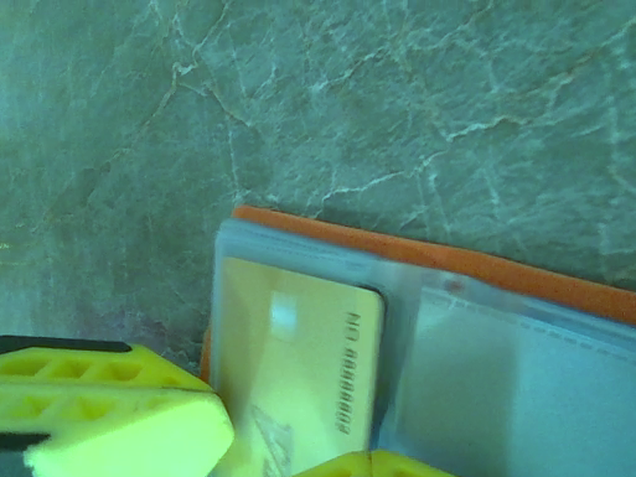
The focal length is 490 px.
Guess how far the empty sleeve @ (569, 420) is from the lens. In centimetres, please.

roughly 7.9 cm

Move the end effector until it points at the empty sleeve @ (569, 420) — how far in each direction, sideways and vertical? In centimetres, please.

right: 3.1 cm and up: 1.9 cm

